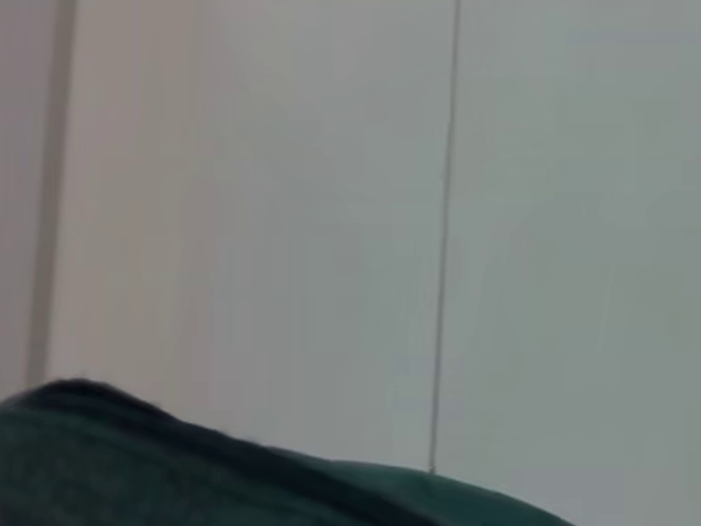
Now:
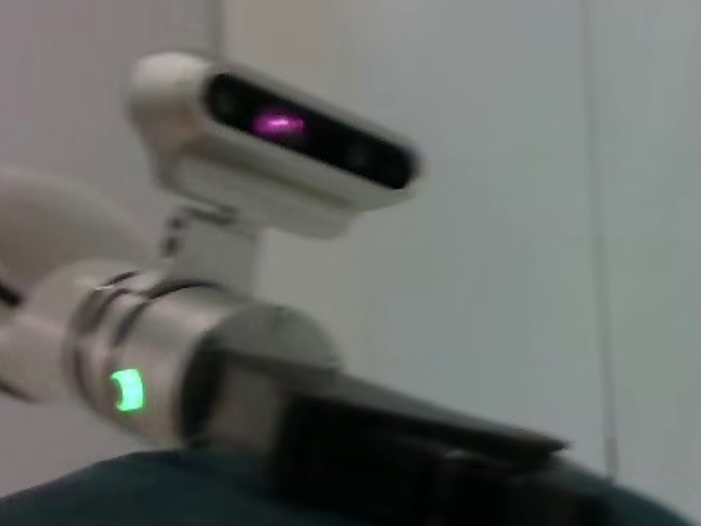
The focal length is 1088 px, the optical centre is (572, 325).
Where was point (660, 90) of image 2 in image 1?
[504, 130]
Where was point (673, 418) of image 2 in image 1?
[484, 469]
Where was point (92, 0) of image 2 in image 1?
out of view
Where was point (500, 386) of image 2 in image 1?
[307, 419]
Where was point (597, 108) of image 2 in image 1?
[439, 141]
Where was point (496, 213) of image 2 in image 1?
[323, 237]
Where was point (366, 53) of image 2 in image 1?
[203, 54]
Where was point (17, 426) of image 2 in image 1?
out of view
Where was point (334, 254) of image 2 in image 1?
[144, 262]
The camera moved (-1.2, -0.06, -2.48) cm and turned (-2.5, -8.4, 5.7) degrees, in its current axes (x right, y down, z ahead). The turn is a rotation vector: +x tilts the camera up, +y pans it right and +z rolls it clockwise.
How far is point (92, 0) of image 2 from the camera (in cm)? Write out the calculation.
In image 1: out of view, so can't triangulate
Estimated depth ≈ 116.5 cm
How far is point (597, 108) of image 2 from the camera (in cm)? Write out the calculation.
In image 1: (439, 141)
Lens distortion: small
With the camera's turn undone = (439, 141) rotated by (2.5, 8.4, -5.7) degrees = (579, 100)
Disparity in x = 579 − 597 = -18 px
Pixels from centre = 579 − 572 = 7 px
Depth = (focal length × move right − pixels from centre × move ahead) / disparity = (1088 × (-1.2) − 7 × (-2.48)) / (-18) = (-1305.6 − (-17.36)) / (-18) = -1288.24 / (-18) = 71.6 cm
